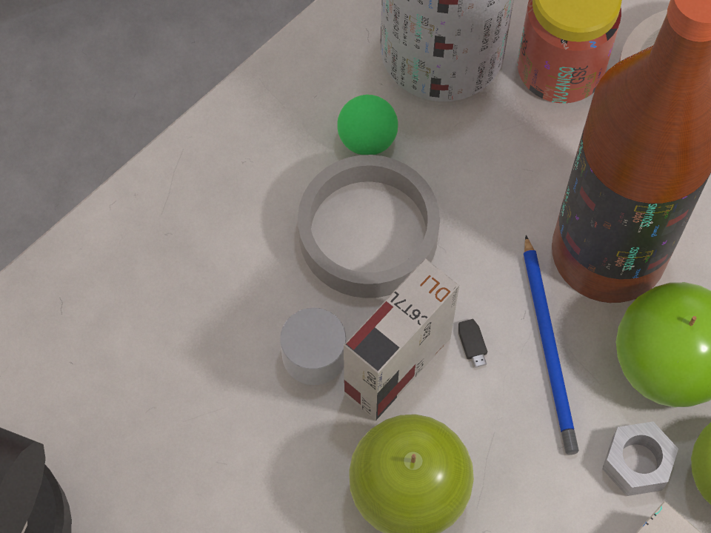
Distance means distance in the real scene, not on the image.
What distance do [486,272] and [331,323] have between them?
0.115m

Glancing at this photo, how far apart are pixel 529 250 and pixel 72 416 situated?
310 mm

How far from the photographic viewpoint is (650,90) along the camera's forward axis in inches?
31.75

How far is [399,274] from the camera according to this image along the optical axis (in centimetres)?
99.0

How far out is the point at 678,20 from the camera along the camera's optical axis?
0.749 m

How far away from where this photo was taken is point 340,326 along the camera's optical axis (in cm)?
96.9

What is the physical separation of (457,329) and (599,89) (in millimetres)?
214

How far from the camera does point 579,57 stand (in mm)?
1004

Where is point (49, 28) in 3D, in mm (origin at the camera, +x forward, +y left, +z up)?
(2185, 427, 333)

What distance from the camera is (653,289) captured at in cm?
95.7

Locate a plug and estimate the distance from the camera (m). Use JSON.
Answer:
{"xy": [472, 342], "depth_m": 0.992}

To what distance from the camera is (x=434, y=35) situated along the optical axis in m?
0.984

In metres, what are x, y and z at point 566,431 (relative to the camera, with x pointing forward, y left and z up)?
(0.966, -0.130, -0.102)

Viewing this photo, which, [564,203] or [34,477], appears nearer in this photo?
[34,477]

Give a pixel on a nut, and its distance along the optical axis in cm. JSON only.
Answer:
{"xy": [649, 440], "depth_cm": 95.9}

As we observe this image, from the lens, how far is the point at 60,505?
0.922 m

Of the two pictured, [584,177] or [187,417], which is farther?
[187,417]

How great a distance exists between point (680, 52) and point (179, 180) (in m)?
0.392

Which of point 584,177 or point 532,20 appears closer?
point 584,177
